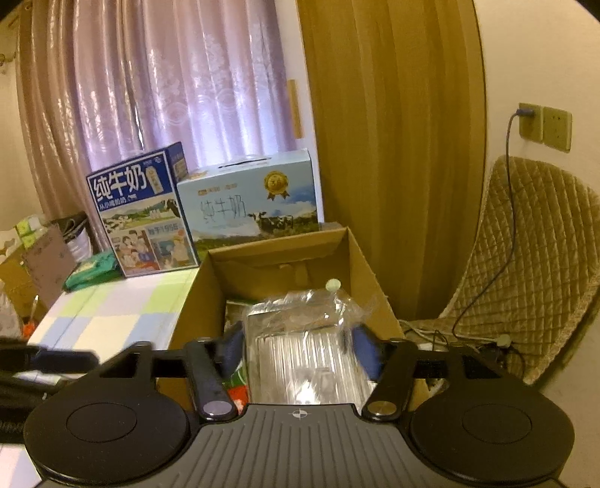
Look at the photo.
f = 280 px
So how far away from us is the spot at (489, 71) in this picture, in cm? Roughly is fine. Somewhere near 50 cm.
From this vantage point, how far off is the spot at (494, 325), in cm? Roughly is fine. 60 cm, roughly.
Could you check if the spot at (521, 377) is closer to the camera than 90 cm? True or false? True.
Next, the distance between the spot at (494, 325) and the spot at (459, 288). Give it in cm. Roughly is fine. About 18 cm, straight-line.
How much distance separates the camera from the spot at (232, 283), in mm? About 430 mm.
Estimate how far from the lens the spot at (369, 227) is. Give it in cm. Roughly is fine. It's roughly 74 cm from the lens.
